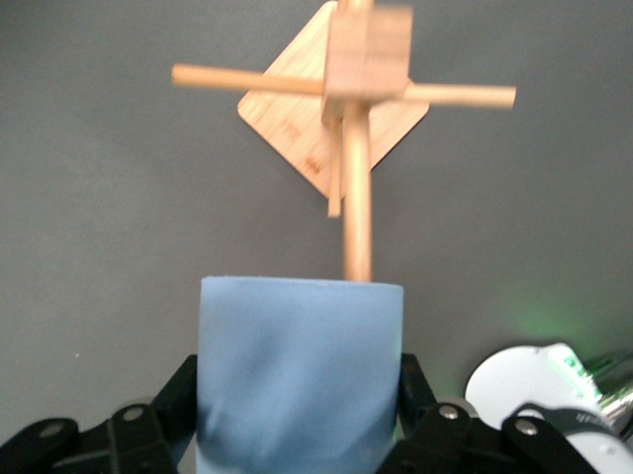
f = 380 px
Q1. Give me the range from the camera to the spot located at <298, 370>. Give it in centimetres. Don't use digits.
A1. Ten centimetres

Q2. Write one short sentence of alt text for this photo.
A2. A smooth blue object sits between black gripper parts in front of a wooden rack with pegs on a grey surface.

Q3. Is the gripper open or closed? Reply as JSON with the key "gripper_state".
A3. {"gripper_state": "open"}

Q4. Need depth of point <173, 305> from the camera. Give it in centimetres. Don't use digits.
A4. Fifty-one centimetres

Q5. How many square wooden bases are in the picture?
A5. Just one.

